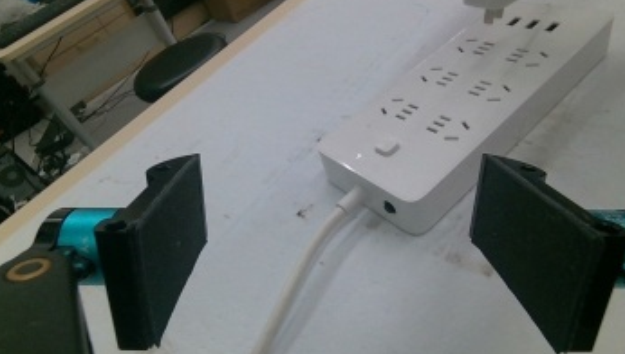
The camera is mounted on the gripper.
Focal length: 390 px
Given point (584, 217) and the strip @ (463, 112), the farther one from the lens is the strip @ (463, 112).
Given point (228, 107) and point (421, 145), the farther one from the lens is point (228, 107).
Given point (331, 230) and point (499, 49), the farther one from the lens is point (499, 49).
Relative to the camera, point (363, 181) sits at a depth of 23.2 centimetres.
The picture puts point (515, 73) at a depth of 25.7 centimetres.
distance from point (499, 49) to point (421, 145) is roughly 10.9 centimetres
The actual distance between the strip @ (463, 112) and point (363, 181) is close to 7.7 centimetres.
